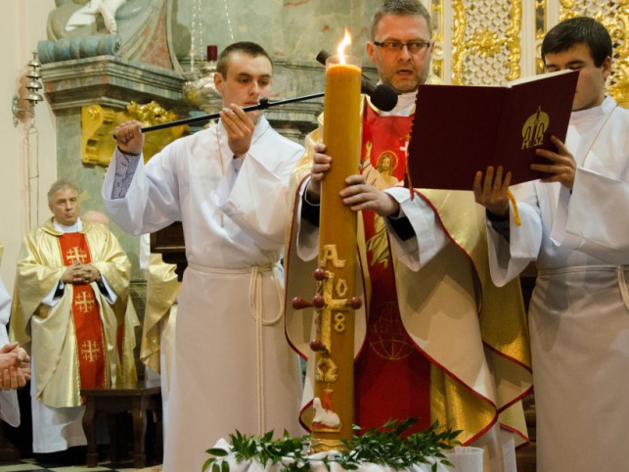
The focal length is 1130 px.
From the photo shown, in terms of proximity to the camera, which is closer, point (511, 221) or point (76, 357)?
point (511, 221)

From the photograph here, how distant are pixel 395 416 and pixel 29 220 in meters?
6.67

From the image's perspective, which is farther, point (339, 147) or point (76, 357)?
point (76, 357)

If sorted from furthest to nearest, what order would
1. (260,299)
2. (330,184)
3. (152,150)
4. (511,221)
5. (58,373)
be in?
(152,150) > (58,373) > (260,299) > (511,221) > (330,184)

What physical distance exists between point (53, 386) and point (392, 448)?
6.61m

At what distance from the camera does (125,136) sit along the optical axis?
3.80 meters

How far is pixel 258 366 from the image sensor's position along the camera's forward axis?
3628mm

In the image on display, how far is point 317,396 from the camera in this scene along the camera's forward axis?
221cm

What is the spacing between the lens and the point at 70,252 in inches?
338

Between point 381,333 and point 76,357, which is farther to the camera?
point 76,357

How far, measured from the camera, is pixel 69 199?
8.58 m

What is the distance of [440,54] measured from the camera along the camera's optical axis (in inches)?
359

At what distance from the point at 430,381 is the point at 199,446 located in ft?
3.09

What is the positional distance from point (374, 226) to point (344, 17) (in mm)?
7734

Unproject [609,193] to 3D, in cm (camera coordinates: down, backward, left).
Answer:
(-11, -294, -76)

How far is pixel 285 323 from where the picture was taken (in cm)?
314

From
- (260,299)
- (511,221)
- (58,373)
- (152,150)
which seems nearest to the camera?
(511,221)

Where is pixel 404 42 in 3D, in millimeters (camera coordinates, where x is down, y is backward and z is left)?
(-538, -3152, -250)

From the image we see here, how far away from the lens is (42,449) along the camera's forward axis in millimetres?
8207

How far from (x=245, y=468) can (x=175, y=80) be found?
8128mm

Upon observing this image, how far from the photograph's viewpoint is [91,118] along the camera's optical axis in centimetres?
923

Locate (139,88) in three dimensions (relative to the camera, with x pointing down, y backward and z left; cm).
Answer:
(-125, -948, 148)

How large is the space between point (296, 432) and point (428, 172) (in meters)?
1.34
